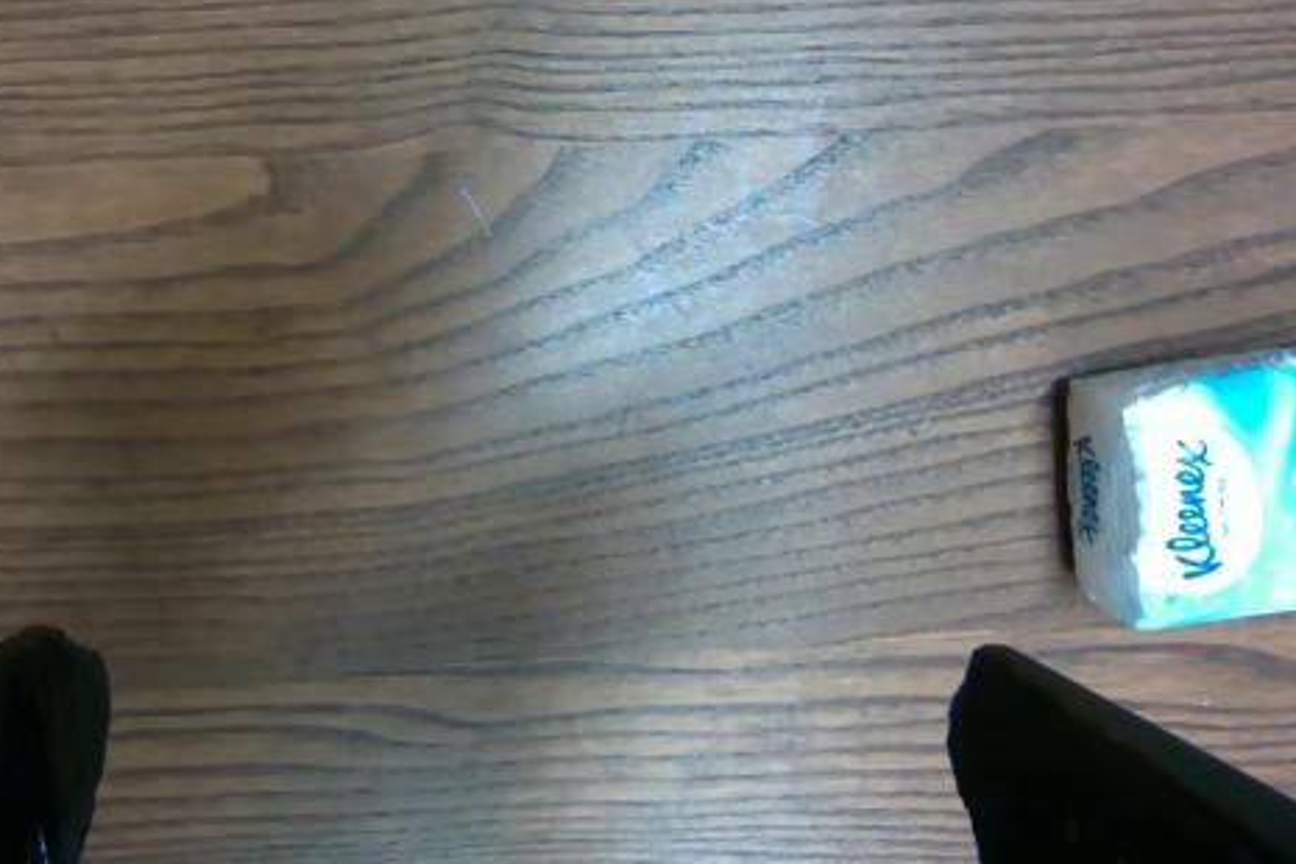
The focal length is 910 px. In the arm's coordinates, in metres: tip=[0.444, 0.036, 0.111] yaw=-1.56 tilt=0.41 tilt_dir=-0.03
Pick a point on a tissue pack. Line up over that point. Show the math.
Tissue pack: pixel (1236, 455)
Spot straight below the gripper: (505, 485)
Offset right in the image: about 0.150 m
Offset up in the image: about 0.013 m
Image right, in the arm's axes = (cos(yaw), sin(yaw)) = (cos(-1.56), sin(-1.56)) = (0.011, -1.000)
Image up, in the arm's axes = (-sin(yaw), cos(yaw)) = (1.000, 0.011)
Move = offset right * image right + offset up * image up = 0.150 * (0.011, -1.000) + 0.013 * (1.000, 0.011) = (0.015, -0.150) m
Goal = tip + move = (0.444, 0.036) + (0.015, -0.150) = (0.459, -0.114) m
Distance to move = sqrt(0.015^2 + (-0.150)^2) = 0.151 m
Lined up before the move (within 0.02 m)? 0.151 >= 0.02, so no
